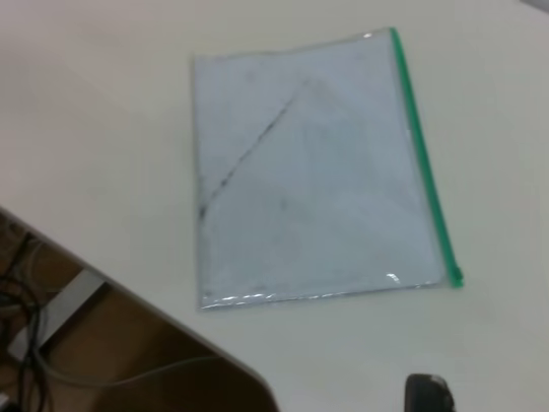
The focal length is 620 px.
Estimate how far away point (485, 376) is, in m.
0.51
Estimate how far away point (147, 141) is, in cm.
61.1
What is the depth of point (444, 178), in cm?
60.4
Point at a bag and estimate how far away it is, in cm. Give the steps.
Pixel: (314, 172)
Edge pixels: (196, 178), (427, 157)
Size in the image = √((427 - 196)² + (178 - 157)²) = 232 px
Physical size ≈ 22.6 cm
Distance from the camera = focal length · physical size / size in the image = 620 · 22.6 / 232 = 60.4 cm
